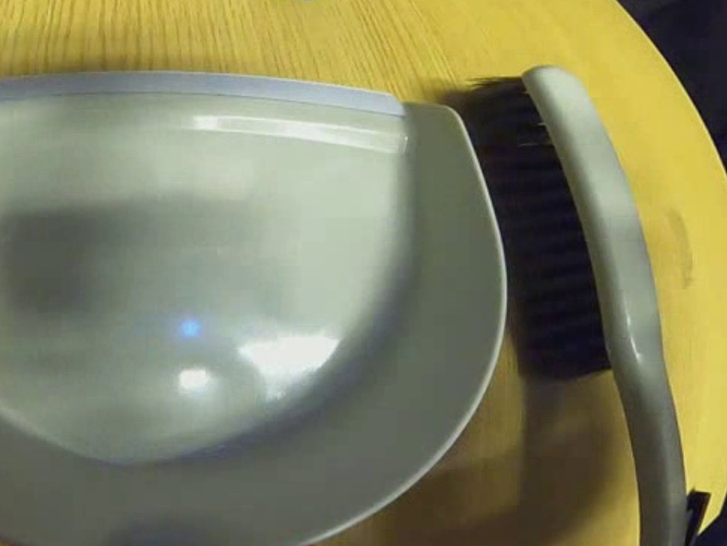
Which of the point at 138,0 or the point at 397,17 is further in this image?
the point at 397,17

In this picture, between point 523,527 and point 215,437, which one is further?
point 523,527

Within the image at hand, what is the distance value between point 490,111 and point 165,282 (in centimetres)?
17.5

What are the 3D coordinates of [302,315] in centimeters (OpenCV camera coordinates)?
(-2.0, 1.6, 15.7)

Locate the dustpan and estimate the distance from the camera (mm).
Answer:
(158, 266), 138 mm

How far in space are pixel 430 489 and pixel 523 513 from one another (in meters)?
0.072

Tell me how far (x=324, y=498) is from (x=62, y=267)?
0.110 m

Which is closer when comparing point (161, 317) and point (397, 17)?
point (161, 317)

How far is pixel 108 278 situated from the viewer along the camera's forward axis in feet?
0.426

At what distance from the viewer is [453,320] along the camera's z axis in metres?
0.158

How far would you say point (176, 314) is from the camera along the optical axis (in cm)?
13.8

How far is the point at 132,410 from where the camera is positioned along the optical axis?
0.125m

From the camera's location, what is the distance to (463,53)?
0.243 metres

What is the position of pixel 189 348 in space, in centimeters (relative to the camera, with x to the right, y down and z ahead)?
(-5.3, 2.6, 13.8)

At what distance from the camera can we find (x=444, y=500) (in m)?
0.185

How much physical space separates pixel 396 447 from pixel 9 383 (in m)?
0.119

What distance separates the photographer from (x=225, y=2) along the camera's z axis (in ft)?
0.596

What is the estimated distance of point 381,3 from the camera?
225 mm
